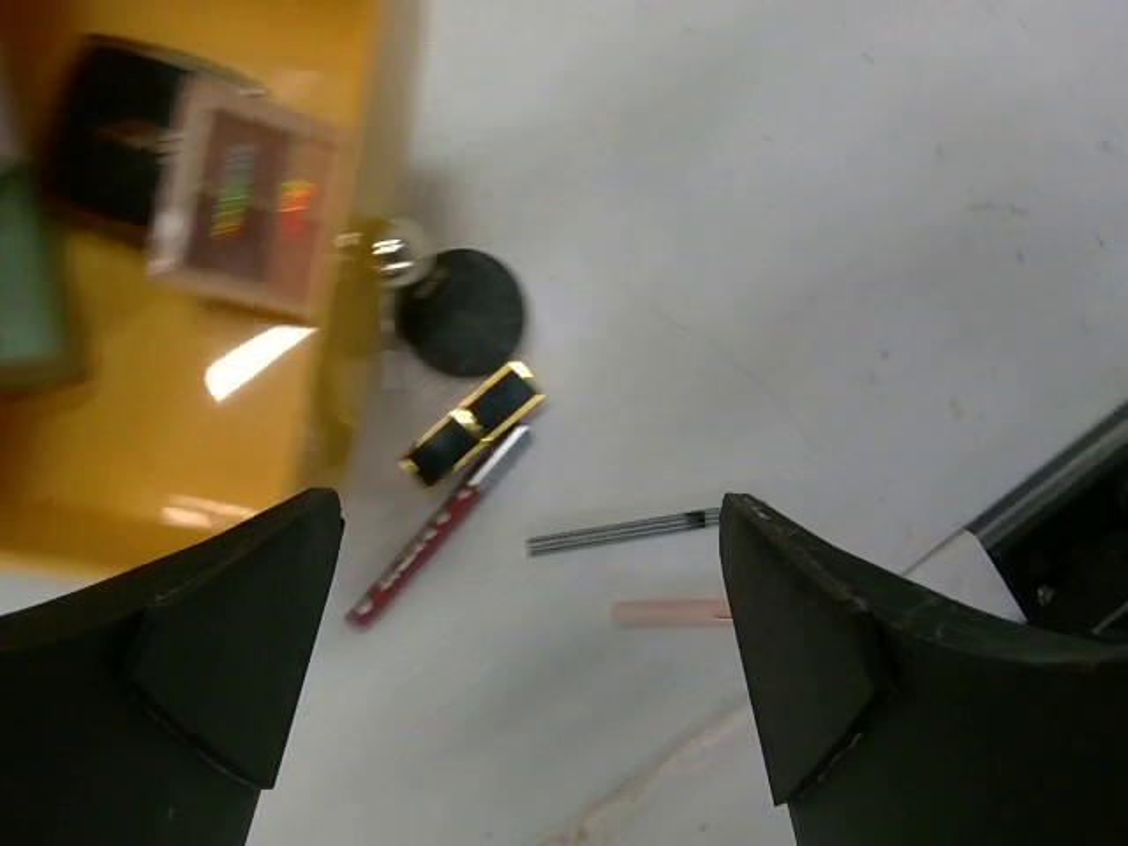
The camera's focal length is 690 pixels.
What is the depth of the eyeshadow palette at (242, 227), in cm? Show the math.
Physical size ≈ 7.1 cm
Opposite edges: (225, 298), (274, 104)
Apparent size = √((274 − 225)² + (298 − 104)²) = 200 px
Distance from the camera = focal length × physical size / apparent size = 690 × 7.1 / 200 = 24.5 cm
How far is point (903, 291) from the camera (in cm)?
38.2
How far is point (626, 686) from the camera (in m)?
0.366
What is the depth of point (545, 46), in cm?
36.2
